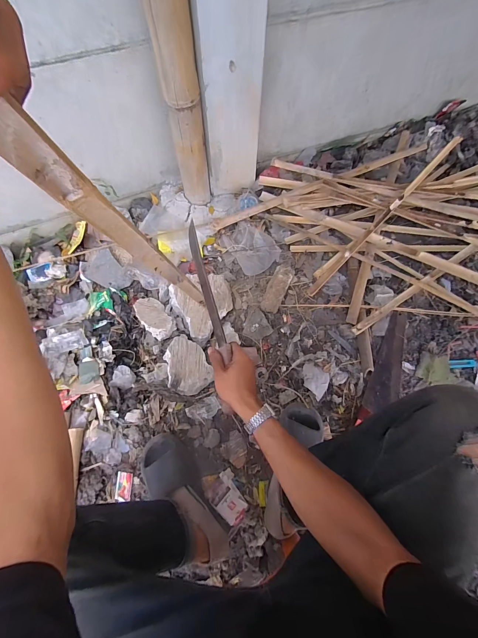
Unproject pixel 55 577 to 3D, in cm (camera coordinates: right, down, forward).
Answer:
(-12.3, 17.3, 18.9)

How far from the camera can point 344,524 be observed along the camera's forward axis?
0.361 meters

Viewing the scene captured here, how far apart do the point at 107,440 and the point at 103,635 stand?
486mm

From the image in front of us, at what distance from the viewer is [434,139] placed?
44.73 inches

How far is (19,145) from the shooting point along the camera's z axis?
0.166 metres

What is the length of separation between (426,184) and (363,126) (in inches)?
12.79

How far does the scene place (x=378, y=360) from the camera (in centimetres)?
83.8

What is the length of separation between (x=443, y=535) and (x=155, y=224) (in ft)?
3.449

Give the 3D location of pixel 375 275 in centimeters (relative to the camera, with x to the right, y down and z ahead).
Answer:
(45.6, -14.5, 94.4)

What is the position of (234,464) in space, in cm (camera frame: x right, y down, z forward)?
(-1.3, 37.3, 72.5)

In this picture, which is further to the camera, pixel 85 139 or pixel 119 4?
pixel 85 139

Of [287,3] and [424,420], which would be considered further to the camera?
[287,3]

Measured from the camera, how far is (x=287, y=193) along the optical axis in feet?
3.353

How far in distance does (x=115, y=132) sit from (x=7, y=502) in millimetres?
925

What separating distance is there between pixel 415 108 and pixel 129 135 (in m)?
1.067

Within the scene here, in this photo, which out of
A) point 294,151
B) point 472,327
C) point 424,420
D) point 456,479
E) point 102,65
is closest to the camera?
point 456,479

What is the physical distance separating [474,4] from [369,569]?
4.489ft

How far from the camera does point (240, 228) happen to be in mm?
1008

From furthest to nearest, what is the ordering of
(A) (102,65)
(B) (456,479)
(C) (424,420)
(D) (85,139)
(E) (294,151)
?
(E) (294,151) > (D) (85,139) > (A) (102,65) > (C) (424,420) > (B) (456,479)

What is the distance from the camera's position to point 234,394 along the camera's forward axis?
493 mm

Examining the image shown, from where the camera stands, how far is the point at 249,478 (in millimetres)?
725

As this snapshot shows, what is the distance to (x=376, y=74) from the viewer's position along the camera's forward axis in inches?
36.01

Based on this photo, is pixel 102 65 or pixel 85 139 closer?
pixel 102 65
